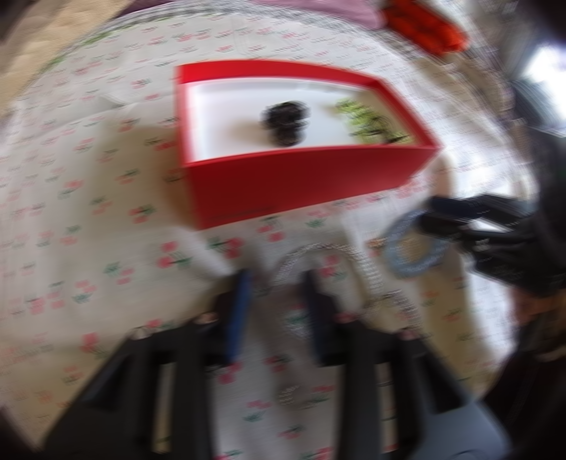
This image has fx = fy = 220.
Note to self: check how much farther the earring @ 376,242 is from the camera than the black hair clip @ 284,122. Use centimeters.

3.5 cm

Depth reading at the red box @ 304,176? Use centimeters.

10.7 cm

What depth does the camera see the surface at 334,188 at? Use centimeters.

13.1 cm

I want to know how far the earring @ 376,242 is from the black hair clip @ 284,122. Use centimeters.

10.1 cm

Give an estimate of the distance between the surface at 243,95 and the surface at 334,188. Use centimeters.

8.5 cm

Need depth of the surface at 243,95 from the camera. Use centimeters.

12.6 cm

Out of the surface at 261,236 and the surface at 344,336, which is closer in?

The surface at 344,336

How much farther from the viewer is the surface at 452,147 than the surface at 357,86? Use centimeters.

7.5 cm

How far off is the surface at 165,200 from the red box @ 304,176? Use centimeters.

7.9 cm

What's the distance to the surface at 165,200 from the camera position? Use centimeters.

11.5 cm

